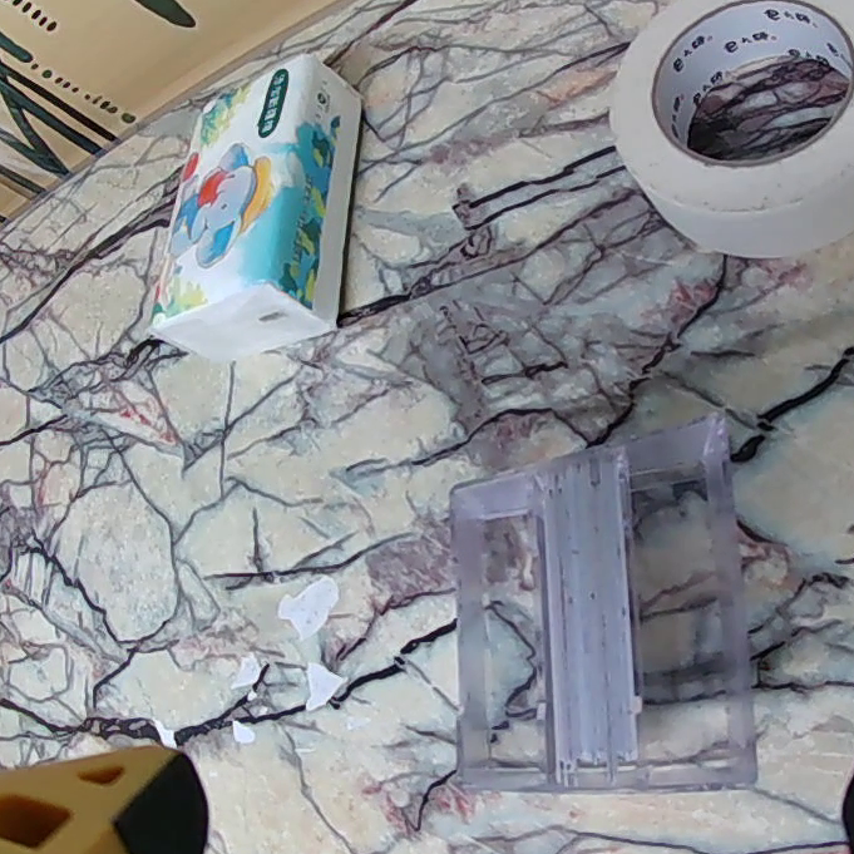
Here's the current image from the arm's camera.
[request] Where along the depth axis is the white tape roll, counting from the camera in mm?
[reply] 272 mm
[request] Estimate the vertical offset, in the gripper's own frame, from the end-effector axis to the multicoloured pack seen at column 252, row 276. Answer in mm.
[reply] 59 mm down
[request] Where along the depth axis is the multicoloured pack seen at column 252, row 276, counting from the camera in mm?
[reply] 356 mm
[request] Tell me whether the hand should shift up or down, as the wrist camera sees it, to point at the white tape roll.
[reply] up
